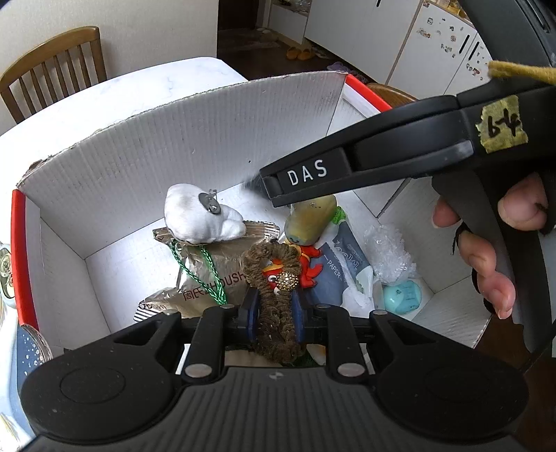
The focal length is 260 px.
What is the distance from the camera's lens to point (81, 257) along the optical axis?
0.19 metres

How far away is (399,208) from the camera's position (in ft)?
0.73

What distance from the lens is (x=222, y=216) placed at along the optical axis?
160mm

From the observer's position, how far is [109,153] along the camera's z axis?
0.460ft

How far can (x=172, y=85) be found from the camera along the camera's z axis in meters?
0.34

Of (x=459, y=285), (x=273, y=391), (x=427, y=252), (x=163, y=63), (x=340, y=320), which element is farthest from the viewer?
(x=163, y=63)

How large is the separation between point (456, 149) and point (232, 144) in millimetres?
181

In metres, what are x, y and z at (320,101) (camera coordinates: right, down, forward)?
(0.041, -0.120, 0.217)

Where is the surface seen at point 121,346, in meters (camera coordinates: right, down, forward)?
(-0.047, 0.035, 0.064)

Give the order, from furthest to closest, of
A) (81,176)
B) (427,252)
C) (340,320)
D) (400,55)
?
(400,55) > (427,252) > (81,176) > (340,320)

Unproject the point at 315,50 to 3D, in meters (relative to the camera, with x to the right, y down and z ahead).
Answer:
(0.375, -1.725, 2.027)

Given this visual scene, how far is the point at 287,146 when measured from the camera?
249 mm

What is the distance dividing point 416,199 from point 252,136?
0.15 meters

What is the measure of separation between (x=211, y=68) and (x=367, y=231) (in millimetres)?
366

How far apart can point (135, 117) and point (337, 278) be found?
0.17 meters

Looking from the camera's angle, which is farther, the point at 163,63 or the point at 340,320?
the point at 163,63

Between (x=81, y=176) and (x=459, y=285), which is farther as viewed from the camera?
(x=459, y=285)

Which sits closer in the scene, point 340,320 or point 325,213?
point 340,320

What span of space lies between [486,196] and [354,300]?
0.337 feet

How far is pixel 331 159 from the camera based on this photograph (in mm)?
85

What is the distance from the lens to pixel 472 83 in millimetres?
1015

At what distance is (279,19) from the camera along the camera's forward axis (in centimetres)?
206.9

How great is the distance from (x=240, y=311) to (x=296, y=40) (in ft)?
9.03
